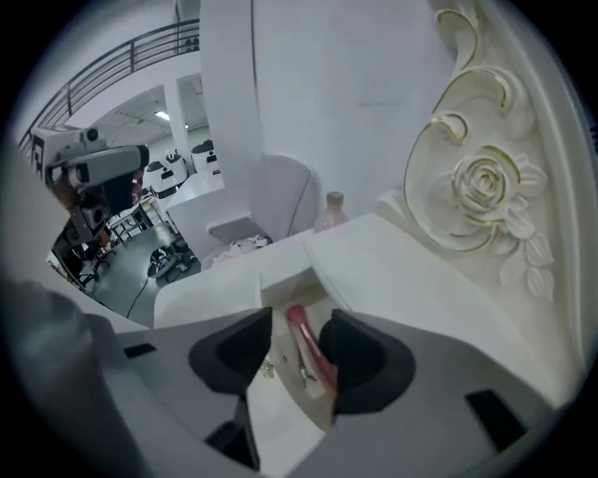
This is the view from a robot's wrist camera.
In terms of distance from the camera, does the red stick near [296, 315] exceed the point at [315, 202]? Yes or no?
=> No
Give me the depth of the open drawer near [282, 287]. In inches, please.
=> Roughly 6.1 in from the viewpoint.
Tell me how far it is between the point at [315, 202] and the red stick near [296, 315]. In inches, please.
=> Close to 12.3 in.
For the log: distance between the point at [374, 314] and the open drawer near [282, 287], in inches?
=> They're about 3.9 in apart.
